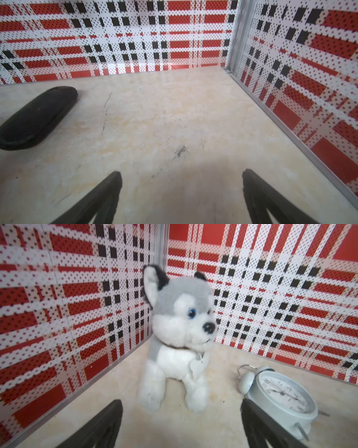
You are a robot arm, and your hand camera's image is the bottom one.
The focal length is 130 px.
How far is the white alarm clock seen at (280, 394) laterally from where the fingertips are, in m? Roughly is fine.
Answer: 0.20 meters right
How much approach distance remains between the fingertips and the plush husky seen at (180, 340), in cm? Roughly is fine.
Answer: 10 centimeters
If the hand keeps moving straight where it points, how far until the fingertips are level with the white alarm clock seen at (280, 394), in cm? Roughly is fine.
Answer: 11 centimeters
